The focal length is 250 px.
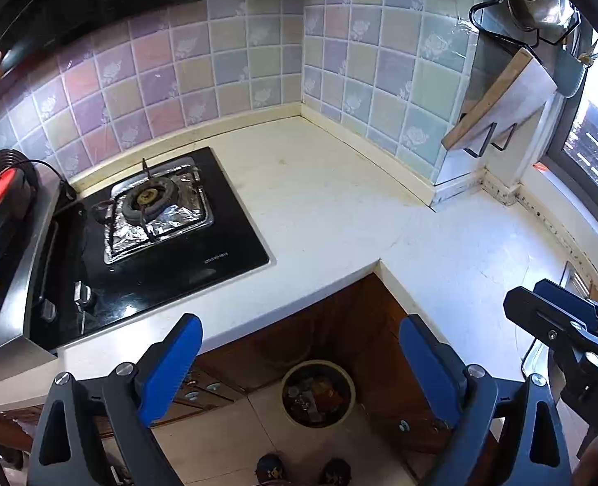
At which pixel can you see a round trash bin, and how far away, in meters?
[317,393], 0.791 meters

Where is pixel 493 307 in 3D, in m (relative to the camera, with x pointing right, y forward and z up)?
(0.315, 0.313, -0.104)

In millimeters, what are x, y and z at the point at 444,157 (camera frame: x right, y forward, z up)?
(267, 392, 156)

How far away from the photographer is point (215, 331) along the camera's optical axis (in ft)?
0.98

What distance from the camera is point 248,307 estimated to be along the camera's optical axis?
323 mm

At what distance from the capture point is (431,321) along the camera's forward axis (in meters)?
0.31

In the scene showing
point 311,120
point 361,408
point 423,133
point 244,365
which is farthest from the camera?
point 361,408

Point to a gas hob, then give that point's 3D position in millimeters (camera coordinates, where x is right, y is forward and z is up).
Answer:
[155, 232], at (-245, 384, 19)

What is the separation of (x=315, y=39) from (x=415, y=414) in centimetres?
96.6

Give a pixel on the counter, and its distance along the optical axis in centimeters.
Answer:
(340,215), 43.8 centimeters

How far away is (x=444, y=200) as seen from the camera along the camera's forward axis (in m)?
0.47

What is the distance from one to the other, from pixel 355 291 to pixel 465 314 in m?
0.23

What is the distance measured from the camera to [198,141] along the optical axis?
62.9 cm

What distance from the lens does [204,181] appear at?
490mm

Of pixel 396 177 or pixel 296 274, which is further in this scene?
pixel 396 177

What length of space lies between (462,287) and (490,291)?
6.2 centimetres

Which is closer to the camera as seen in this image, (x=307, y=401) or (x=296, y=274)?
(x=296, y=274)

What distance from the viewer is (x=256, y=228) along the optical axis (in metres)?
0.42

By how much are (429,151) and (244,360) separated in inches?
22.01

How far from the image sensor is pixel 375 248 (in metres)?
0.39
